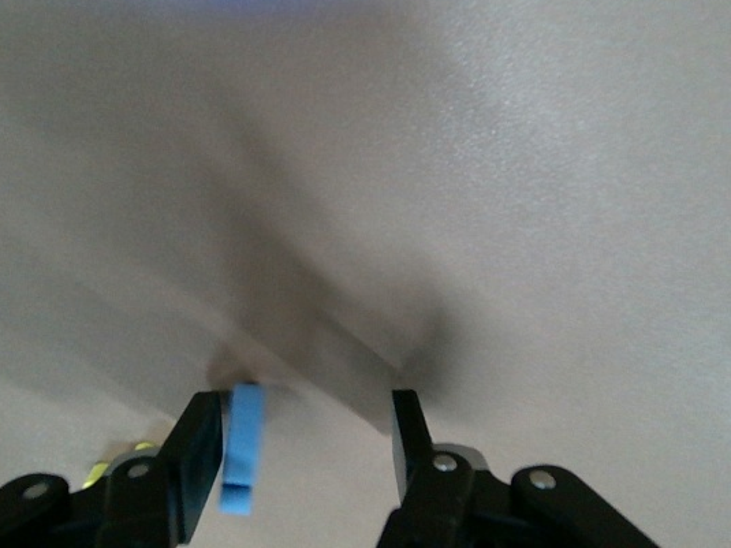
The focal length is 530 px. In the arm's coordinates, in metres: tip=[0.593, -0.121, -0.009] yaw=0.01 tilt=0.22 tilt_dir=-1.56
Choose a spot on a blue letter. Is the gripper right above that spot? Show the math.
Blue letter: pixel (242, 446)
Going straight down, the gripper lands at: (305, 414)
Error right in the image ≈ -0.016 m
Error up in the image ≈ 0.005 m (measured in the arm's xy plane; from this camera angle, the point appears below the landing spot)
Image right, in the arm's axes = (cos(yaw), sin(yaw)) = (cos(0.01), sin(0.01)) = (1.000, 0.010)
Image up, in the arm's axes = (-sin(yaw), cos(yaw)) = (-0.010, 1.000)
Move = error right × image right + error up × image up = -0.016 × (1.000, 0.010) + 0.005 × (-0.010, 1.000) = (-0.016, 0.005) m
Goal = tip + move = (0.593, -0.121) + (-0.016, 0.005) = (0.577, -0.116) m
Length of the move = √((-0.016)² + 0.005²) = 0.017 m
Lined up (within 0.02 m)? 0.017 < 0.02, so yes
